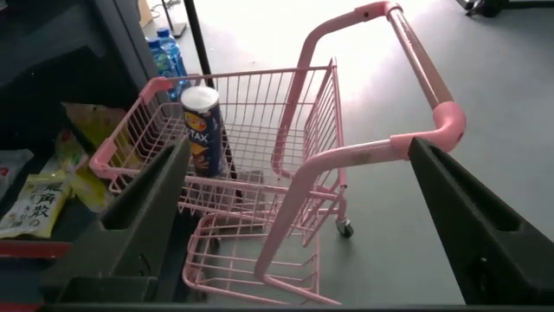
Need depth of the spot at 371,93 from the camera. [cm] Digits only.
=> 186
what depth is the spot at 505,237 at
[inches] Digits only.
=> 3
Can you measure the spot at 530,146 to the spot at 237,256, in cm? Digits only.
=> 162
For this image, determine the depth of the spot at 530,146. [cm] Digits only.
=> 150
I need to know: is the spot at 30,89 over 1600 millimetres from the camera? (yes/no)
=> No
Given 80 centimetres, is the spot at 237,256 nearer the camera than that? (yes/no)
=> No
